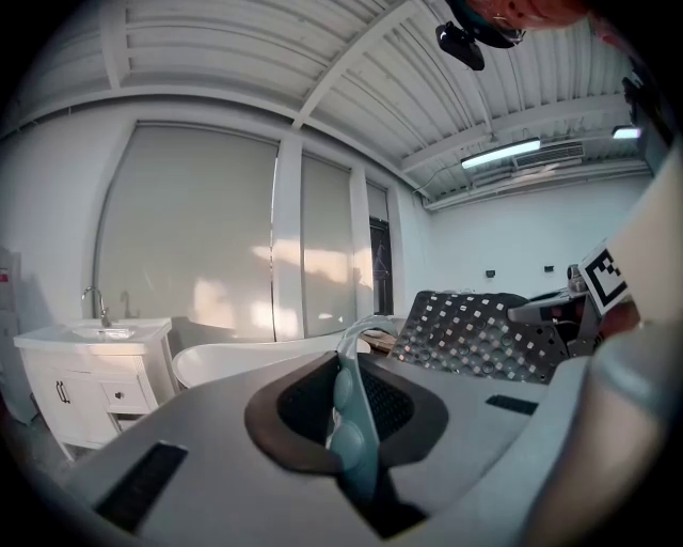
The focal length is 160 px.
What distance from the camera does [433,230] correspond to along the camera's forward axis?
318.2 centimetres

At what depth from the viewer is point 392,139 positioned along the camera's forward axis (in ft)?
5.938

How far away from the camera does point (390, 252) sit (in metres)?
2.685

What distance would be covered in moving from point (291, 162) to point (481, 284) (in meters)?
3.687

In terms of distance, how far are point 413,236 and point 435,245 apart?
886 millimetres

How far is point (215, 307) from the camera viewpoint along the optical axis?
1.121 metres

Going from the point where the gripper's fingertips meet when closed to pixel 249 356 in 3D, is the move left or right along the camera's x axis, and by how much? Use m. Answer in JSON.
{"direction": "left", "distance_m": 0.689}

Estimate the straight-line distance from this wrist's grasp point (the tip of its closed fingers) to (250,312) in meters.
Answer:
1.463

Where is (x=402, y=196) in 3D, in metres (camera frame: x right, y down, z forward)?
(1.118, -1.394, 2.602)

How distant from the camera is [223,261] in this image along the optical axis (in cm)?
118.7

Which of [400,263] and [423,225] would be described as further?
[423,225]

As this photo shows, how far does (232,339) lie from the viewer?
46.58 inches

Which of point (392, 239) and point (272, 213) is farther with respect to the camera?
point (392, 239)

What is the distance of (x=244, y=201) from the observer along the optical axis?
4.274 feet

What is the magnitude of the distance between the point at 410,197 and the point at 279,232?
8.537 feet

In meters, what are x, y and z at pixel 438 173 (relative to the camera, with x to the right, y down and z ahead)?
(1.789, -1.841, 2.401)

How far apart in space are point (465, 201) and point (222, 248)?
4020 mm

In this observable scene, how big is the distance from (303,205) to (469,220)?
10.406 feet

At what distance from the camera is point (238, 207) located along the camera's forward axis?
126.9cm

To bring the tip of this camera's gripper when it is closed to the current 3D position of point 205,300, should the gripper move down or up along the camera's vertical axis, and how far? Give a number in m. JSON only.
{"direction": "down", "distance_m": 0.160}

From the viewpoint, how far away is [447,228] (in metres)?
2.973

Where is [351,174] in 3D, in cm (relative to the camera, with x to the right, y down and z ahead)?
(16.7, -142.9, 209.5)

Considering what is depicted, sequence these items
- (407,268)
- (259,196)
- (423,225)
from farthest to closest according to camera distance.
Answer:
(423,225), (407,268), (259,196)

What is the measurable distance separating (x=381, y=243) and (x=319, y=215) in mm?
1313

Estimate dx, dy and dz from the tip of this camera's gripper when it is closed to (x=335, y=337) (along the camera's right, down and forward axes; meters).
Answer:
(-0.052, 0.581, 1.458)

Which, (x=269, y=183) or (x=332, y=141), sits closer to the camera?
(x=269, y=183)

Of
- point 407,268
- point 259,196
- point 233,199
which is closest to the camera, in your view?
point 233,199
